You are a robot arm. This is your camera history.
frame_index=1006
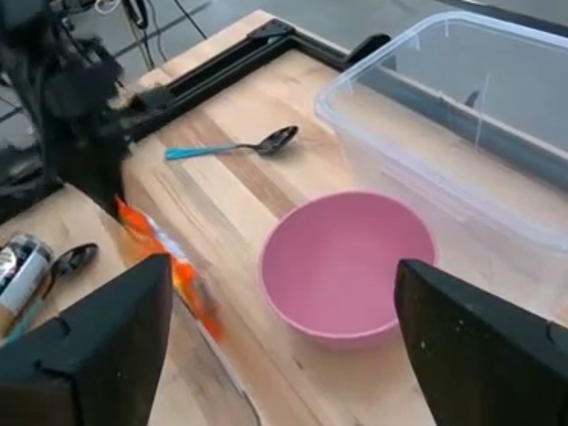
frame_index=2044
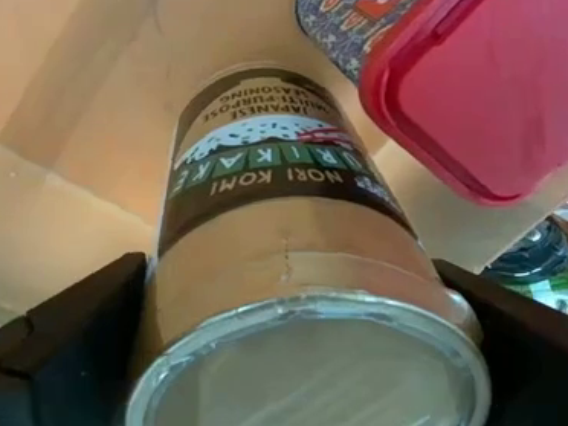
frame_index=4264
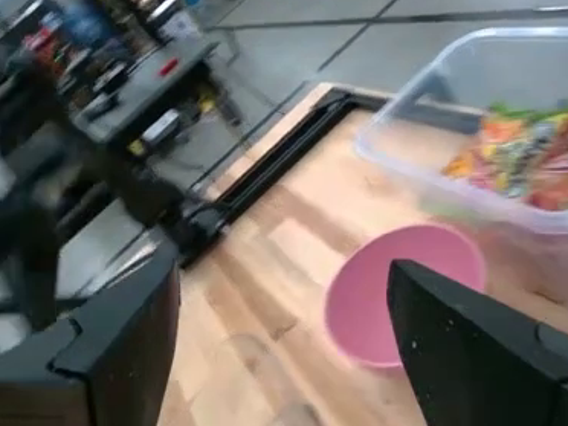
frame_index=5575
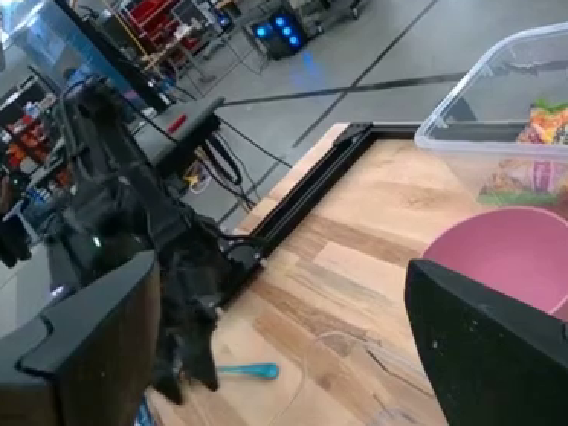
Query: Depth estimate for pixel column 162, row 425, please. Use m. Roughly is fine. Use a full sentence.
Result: Measured from the camera, pixel column 162, row 425 is 0.69 m away.
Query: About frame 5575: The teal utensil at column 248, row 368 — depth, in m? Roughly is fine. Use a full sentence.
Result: The estimated depth of the teal utensil at column 248, row 368 from the camera is 0.66 m.
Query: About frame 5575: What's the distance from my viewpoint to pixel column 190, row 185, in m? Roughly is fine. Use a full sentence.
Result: In camera coordinates, pixel column 190, row 185 has a depth of 3.87 m.
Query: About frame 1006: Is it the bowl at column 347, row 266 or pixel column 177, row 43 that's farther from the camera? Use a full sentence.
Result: Between pixel column 177, row 43 and the bowl at column 347, row 266, the one that lies farther from the camera is pixel column 177, row 43.
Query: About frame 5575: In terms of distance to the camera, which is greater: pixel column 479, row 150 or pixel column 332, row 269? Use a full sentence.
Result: When pixel column 479, row 150 and pixel column 332, row 269 are compared by camera distance, the farther is pixel column 332, row 269.
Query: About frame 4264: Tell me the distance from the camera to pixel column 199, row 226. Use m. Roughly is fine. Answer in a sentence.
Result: The distance between the camera and pixel column 199, row 226 comes out to 0.83 m.
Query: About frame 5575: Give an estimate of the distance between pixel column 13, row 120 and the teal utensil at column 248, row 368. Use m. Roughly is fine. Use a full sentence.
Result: Measured point to point, pixel column 13, row 120 and the teal utensil at column 248, row 368 are 4.84 m apart.
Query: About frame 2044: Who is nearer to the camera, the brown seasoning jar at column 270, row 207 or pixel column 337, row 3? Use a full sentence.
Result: In the depth comparison of the brown seasoning jar at column 270, row 207 and pixel column 337, row 3, the closer one is the brown seasoning jar at column 270, row 207.
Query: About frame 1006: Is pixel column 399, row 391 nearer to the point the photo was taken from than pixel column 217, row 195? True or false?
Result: true
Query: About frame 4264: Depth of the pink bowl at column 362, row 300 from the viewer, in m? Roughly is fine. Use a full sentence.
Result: The distance between the camera and the pink bowl at column 362, row 300 comes out to 0.50 m.
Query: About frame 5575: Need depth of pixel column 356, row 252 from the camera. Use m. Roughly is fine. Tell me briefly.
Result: Pixel column 356, row 252 is at a depth of 0.72 m.
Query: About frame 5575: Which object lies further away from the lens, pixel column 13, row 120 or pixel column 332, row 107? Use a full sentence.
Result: Comparing how far pixel column 13, row 120 and pixel column 332, row 107 are from the camera, the farther is pixel column 13, row 120.
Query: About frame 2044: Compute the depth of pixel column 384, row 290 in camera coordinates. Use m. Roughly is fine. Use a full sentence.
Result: The camera is separated from pixel column 384, row 290 by 0.07 m.
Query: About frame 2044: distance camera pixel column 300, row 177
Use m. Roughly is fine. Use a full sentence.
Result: From where the picture was taken, pixel column 300, row 177 is about 0.09 m away.
